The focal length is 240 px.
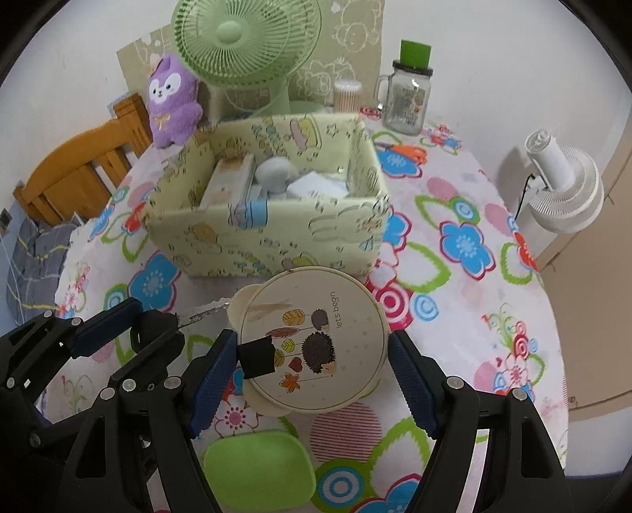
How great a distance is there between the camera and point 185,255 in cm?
19.6

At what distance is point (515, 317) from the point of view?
0.199 metres

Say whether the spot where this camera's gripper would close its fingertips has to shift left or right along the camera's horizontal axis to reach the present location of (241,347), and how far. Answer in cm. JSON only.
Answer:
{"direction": "left", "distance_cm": 3.7}

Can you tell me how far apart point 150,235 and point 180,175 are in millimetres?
78

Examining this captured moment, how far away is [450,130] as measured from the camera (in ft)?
1.332

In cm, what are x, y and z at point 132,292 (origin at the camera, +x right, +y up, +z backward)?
(-22.2, -2.7, -23.5)

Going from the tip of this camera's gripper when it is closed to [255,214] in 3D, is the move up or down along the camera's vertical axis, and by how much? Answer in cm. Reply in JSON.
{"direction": "up", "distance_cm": 7.3}

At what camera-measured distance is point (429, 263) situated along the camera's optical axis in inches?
9.41

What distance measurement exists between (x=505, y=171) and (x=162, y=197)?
89.3 cm

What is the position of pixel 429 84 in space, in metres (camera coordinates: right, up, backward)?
(0.197, 0.318, -0.291)

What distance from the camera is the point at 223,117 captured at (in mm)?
459

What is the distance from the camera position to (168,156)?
1.284ft

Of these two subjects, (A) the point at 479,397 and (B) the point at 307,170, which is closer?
(A) the point at 479,397

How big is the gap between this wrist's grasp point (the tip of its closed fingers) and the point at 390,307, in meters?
0.112

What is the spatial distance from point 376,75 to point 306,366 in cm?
56.4

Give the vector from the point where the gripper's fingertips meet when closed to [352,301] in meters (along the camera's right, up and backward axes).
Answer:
(0.018, 0.021, 0.011)

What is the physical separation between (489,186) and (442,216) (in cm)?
15.4

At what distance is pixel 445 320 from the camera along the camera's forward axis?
0.677ft

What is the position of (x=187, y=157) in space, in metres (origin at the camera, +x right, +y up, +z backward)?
(-0.136, 0.121, -0.216)

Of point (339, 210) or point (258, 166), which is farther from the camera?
point (258, 166)

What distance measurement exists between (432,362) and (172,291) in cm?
25.3

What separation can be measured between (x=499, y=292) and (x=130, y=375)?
1.065 feet

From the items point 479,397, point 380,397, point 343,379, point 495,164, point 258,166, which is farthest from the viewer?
point 495,164

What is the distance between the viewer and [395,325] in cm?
20.8

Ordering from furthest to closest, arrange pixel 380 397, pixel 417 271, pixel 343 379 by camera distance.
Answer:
pixel 417 271 > pixel 380 397 > pixel 343 379

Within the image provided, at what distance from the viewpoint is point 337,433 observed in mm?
163
